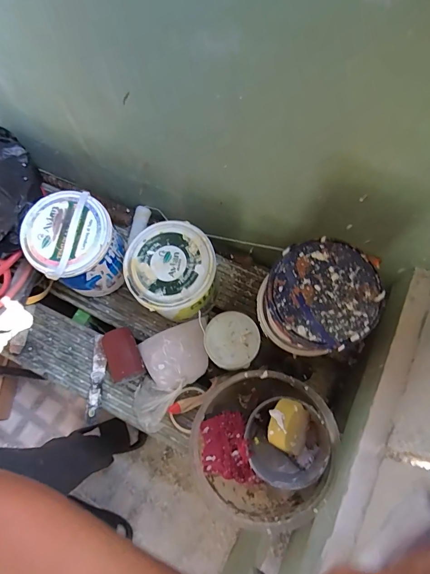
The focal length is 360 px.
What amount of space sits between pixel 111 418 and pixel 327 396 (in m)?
0.816

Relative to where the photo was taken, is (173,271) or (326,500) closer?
(326,500)

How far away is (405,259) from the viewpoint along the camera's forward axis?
620mm

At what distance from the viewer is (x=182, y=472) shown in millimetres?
1245

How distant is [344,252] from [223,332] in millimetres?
285

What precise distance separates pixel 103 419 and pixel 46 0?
1171mm

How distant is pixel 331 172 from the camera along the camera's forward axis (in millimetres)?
522

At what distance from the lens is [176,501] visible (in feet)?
3.986

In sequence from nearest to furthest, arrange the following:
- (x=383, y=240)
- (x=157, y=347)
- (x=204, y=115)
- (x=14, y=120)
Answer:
(x=204, y=115) < (x=383, y=240) < (x=157, y=347) < (x=14, y=120)

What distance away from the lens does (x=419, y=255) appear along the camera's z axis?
0.585 metres

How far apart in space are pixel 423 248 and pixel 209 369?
0.490m

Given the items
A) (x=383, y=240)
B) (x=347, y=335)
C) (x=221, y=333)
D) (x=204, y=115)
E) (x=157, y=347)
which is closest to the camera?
(x=347, y=335)

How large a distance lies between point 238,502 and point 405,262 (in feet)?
1.792

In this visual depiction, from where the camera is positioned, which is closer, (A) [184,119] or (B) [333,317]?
(B) [333,317]

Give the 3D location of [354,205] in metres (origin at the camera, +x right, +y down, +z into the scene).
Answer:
(0.218, -0.128, 0.559)

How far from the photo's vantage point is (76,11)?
0.587 m

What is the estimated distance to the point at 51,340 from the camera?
849mm

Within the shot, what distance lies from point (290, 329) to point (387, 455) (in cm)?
23.4

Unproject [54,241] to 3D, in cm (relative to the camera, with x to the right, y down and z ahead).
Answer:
(-31.9, -9.0, 71.2)

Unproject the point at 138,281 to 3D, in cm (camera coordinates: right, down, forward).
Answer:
(-15.0, -1.0, 69.9)

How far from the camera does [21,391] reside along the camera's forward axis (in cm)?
132.5

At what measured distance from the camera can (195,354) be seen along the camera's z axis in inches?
29.69

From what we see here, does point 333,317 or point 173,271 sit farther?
point 173,271
